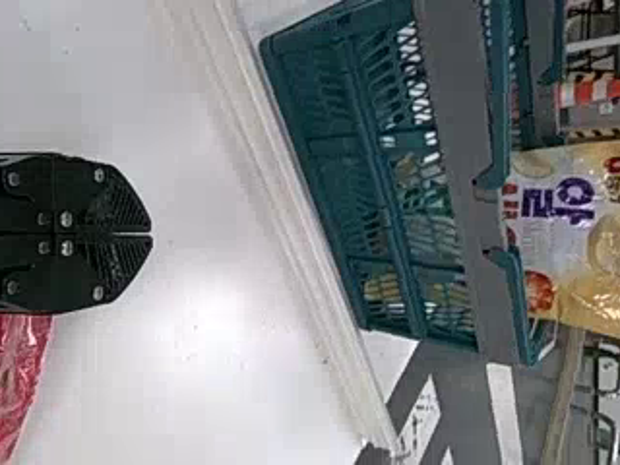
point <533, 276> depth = 0.35 m
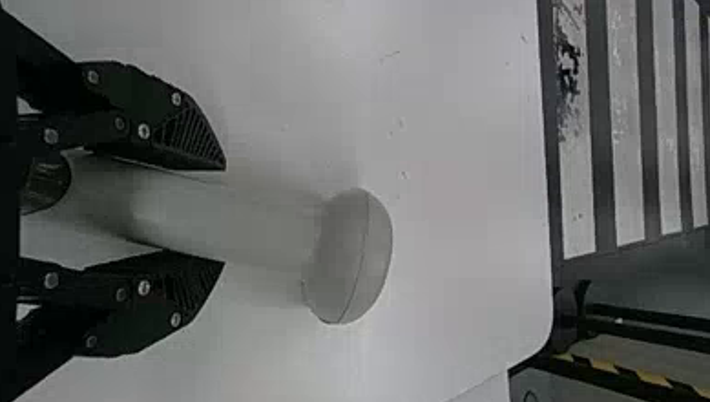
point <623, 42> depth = 2.70 m
